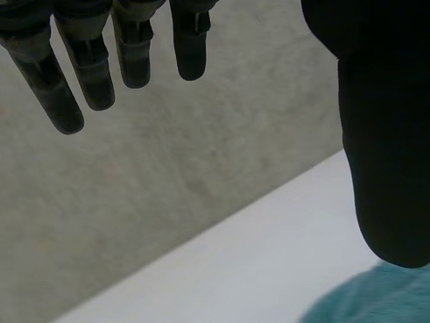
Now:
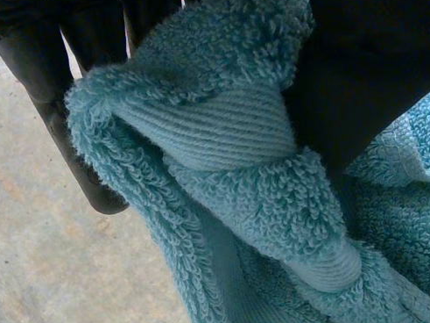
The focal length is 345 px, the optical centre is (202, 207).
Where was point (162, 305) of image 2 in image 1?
[52, 211]
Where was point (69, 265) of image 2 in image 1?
out of view
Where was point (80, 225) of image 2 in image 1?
out of view
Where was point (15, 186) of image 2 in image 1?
out of view
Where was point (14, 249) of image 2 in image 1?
out of view
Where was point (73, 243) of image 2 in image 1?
out of view
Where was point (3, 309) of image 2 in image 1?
out of view
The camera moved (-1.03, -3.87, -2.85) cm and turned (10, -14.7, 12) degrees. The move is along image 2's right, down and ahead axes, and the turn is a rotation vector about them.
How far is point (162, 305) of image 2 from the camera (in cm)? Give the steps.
Same point in image 1: (52, 211)
Lens distortion: small
With the camera's turn undone = (52, 211) rotated by (-10, 14.7, -12) degrees = (156, 290)
Shift in y = 290 − 305 = -15 px
Pixels from centre = 290 − 207 = 83 px
Depth = (focal length × move down − pixels from centre × move ahead) ÷ shift = (345 × (-3.87) − 83 × (-2.85)) ÷ (-15) = (-1335.15 − (-236.55)) ÷ (-15) = -1098.6 ÷ (-15) = 73.2 cm
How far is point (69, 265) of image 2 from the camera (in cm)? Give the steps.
Same point in image 1: out of view, so can't triangulate
Depth ≈ 70.7 cm
